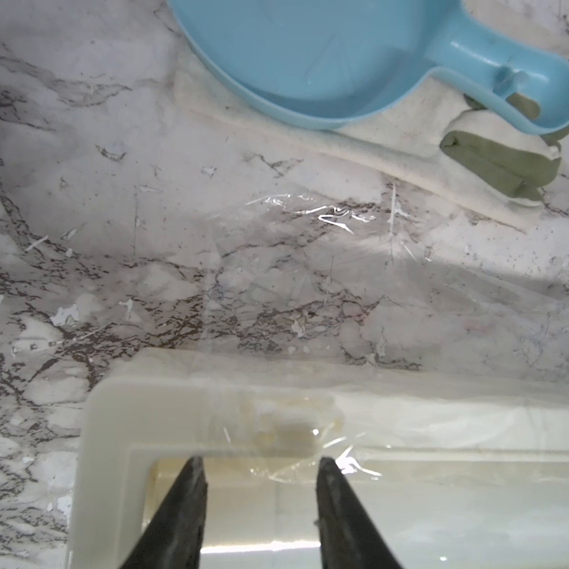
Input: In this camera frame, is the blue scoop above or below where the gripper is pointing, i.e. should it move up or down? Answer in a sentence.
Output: For pointing at the blue scoop, the required shift in the wrist image is up.
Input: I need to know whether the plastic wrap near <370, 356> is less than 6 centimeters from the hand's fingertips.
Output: No.
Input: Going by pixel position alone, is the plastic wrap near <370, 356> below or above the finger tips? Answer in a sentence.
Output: In the shot, the plastic wrap near <370, 356> is above the finger tips.
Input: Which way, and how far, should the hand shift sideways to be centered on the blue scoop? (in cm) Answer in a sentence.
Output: Seen from the wrist camera, the blue scoop is offset from the fingertips by 3.5 centimeters right.
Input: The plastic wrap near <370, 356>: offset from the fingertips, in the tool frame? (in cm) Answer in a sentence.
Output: In the end effector's own frame, reaching the plastic wrap near <370, 356> takes a move of 7.0 centimeters right, 3.4 centimeters down and 9.5 centimeters forward.
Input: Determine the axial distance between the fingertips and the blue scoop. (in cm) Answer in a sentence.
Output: To be level with the blue scoop, the gripper must still advance 14.5 centimeters.
